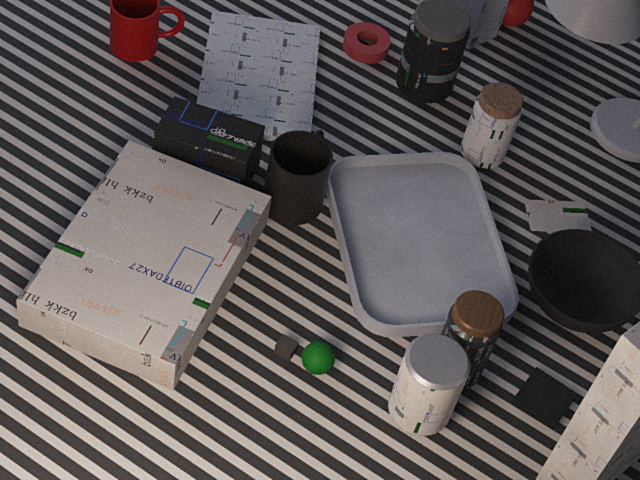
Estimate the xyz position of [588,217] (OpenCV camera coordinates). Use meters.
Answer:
(0.366, -0.031, 1.654)

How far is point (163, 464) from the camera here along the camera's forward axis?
1.339 m

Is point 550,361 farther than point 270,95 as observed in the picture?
No

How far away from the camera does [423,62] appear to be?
168.3 cm

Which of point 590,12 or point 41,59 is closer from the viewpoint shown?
point 590,12

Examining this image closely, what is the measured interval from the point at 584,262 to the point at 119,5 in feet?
2.404

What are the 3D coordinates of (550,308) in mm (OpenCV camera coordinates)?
(281, 83, 1479)

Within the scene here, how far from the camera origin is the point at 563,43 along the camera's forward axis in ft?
6.139

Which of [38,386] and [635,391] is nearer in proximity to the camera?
[635,391]

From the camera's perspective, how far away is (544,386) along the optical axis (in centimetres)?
146.1

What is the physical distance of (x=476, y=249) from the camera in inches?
62.51

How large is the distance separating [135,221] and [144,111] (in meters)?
0.243

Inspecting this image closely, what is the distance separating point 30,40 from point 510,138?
68.6cm

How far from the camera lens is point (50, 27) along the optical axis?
1.738 metres

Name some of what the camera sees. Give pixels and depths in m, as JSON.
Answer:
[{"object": "box", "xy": [145, 264], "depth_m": 1.436}, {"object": "jar", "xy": [433, 50], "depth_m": 1.661}]

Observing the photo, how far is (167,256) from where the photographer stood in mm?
1448

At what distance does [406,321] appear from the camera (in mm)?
1501

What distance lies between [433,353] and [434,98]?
50.9 cm
